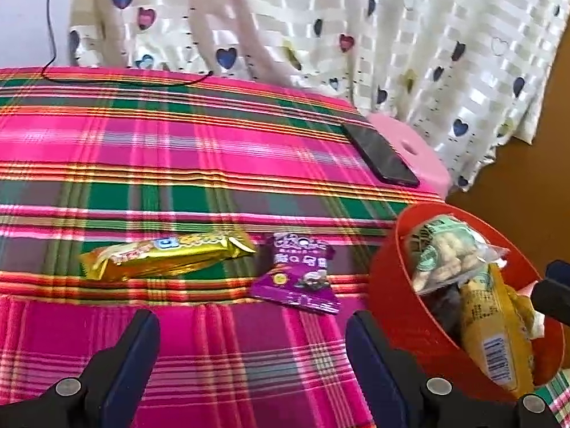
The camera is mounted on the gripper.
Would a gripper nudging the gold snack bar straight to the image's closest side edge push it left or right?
left
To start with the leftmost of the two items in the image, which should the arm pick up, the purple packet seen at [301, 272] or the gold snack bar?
the gold snack bar
